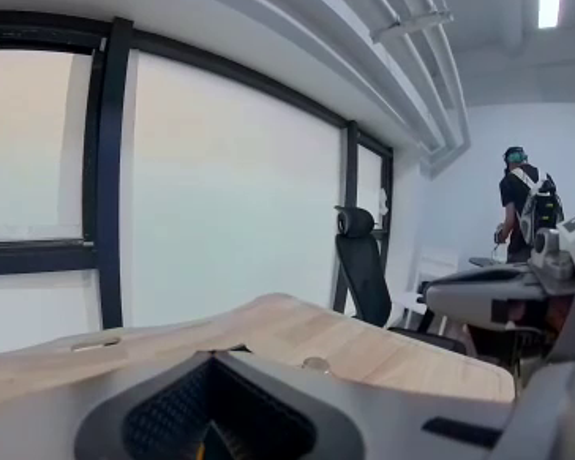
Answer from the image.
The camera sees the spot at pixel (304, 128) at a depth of 1502 millimetres.
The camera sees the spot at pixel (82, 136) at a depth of 571 millimetres.
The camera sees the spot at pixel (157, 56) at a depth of 749 millimetres.
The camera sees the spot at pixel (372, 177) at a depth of 2370 millimetres.
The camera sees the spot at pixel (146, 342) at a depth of 440 millimetres.
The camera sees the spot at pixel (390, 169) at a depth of 2603 millimetres.
